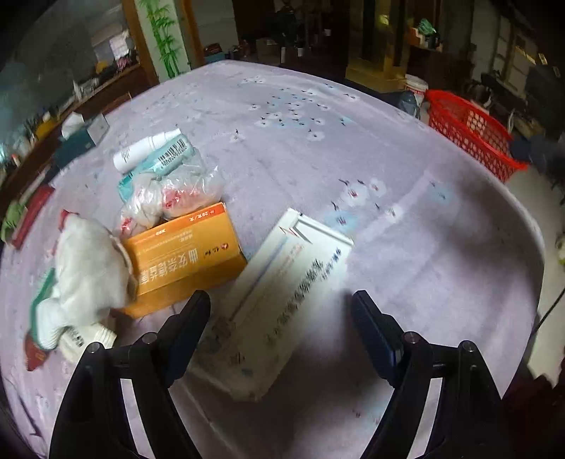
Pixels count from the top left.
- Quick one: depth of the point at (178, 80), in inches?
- roughly 18 inches
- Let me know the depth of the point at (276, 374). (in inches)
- roughly 4 inches
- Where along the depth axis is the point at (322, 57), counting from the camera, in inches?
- roughly 82 inches
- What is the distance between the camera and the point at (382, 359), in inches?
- roughly 3 inches
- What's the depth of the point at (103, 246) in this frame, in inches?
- roughly 4 inches
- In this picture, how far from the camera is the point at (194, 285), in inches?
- roughly 5 inches
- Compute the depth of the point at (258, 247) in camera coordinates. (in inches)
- roughly 6 inches
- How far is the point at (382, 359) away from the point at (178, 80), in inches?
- roughly 28 inches
